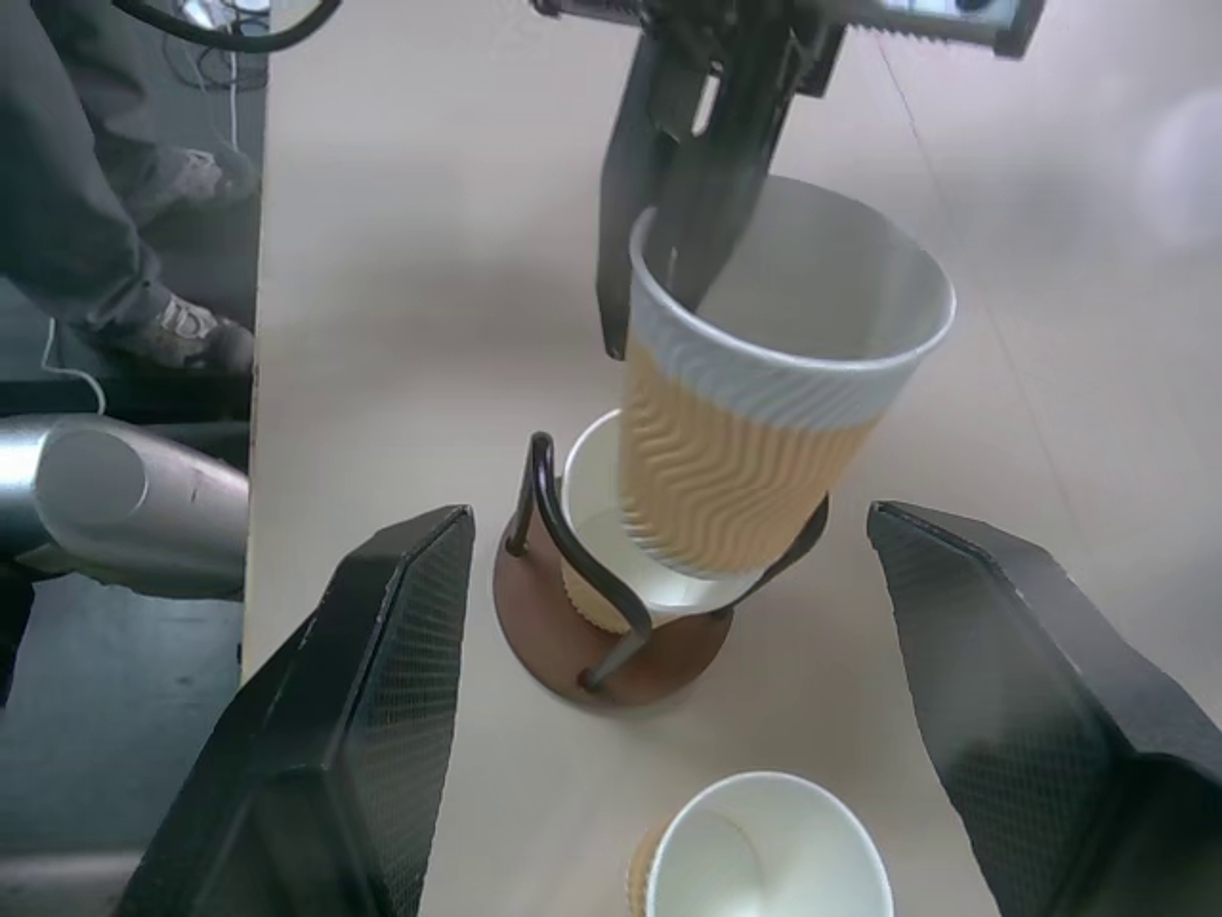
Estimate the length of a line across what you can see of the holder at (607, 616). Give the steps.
Actual span: about 9.5 cm
Edge pixels: (508, 524), (681, 686)
Span in pixels = sqrt((681 - 508)^2 + (686 - 524)^2) = 237 px
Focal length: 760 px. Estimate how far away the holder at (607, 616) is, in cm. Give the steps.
Distance from the camera = focal length * actual span / span in pixels = 760 * 9.5 / 237 = 30.5 cm
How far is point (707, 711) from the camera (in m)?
0.303
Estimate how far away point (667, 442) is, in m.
0.169
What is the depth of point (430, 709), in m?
0.080
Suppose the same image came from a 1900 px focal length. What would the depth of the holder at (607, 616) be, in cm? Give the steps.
Distance from the camera = focal length * actual span / span in pixels = 1900 * 9.5 / 237 = 76.2 cm
